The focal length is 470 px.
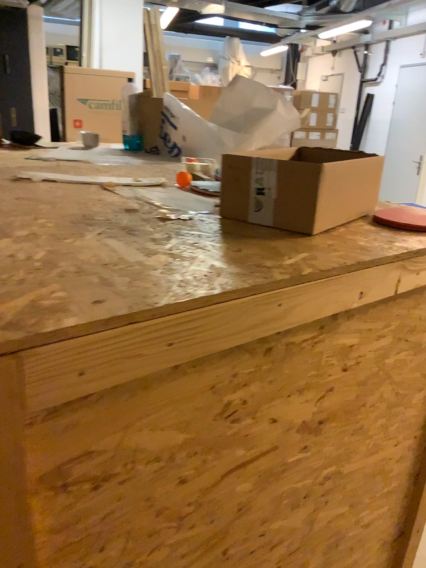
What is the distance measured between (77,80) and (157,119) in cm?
218

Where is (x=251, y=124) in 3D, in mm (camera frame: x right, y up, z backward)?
(162, 644, -1982)

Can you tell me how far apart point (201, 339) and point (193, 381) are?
0.07 m

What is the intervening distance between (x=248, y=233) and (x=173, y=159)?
4.27 feet

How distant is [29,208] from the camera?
87cm

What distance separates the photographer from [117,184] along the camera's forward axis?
46.3 inches

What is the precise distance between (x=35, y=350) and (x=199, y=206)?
618 mm

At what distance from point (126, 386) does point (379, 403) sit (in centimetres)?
59

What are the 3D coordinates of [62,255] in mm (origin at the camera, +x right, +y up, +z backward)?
(-198, 30, -624)

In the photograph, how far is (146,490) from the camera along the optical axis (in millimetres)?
593

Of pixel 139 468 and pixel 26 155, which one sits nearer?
pixel 139 468

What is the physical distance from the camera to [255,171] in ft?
2.73

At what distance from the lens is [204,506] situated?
0.68m

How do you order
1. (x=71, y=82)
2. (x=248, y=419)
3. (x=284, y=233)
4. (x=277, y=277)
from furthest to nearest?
(x=71, y=82) > (x=284, y=233) > (x=248, y=419) > (x=277, y=277)

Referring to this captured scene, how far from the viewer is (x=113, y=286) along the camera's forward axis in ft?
1.74

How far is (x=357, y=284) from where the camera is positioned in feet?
2.28

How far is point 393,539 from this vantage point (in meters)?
1.19

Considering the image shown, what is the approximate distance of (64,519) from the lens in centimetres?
52

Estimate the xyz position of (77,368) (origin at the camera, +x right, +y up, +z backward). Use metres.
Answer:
(-0.13, -0.09, -0.45)

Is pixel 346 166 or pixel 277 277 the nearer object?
pixel 277 277

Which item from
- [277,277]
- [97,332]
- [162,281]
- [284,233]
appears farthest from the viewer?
[284,233]

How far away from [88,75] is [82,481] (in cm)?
412

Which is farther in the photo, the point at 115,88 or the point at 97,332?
the point at 115,88
